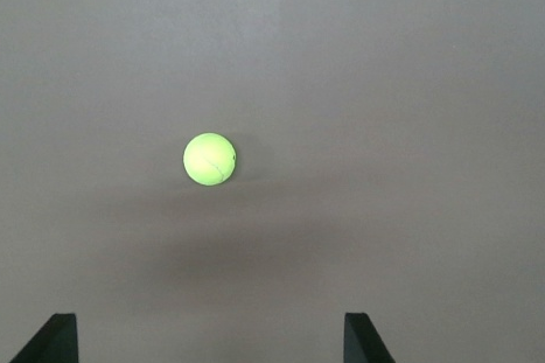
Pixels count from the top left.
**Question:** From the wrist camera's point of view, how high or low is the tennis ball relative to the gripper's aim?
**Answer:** 2.0 cm up

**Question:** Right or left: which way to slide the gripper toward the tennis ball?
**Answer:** left

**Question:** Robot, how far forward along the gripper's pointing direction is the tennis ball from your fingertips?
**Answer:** approx. 38.5 cm

